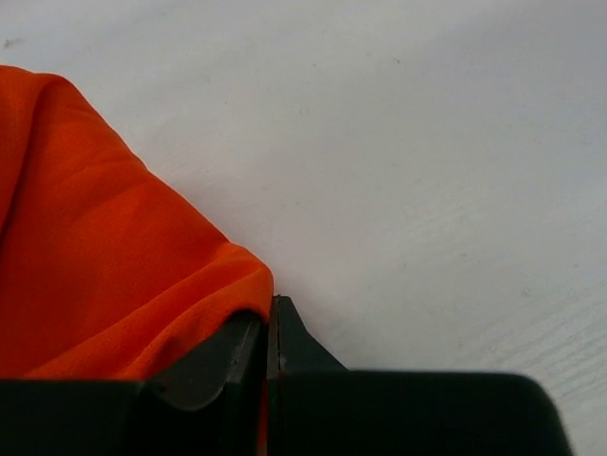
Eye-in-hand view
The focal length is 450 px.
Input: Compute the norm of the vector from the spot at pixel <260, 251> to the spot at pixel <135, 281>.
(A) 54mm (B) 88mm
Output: (A)
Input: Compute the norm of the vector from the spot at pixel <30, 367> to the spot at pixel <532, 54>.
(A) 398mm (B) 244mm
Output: (B)
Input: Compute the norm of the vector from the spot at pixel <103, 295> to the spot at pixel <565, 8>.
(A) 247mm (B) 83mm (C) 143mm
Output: (A)
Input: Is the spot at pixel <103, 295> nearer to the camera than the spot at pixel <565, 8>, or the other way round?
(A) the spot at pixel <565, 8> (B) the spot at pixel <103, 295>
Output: (B)
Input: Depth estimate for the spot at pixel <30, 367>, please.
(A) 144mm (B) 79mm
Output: (A)
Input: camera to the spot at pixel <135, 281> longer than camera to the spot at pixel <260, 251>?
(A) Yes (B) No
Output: (B)
